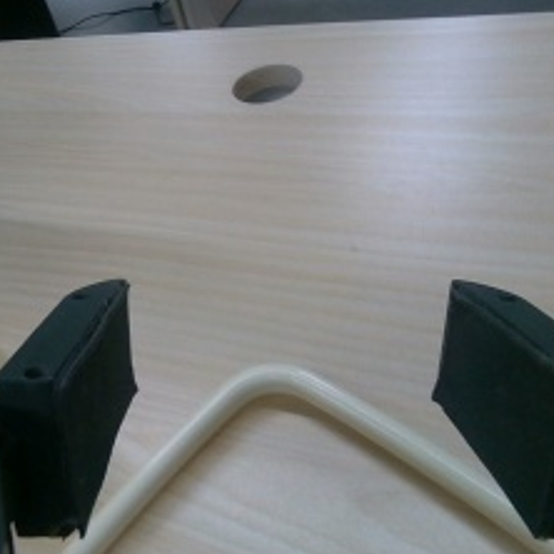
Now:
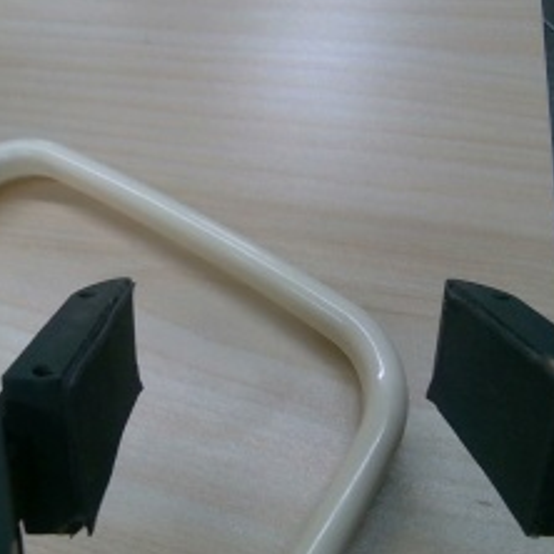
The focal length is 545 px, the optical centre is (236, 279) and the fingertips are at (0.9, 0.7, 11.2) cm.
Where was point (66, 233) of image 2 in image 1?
[301, 442]
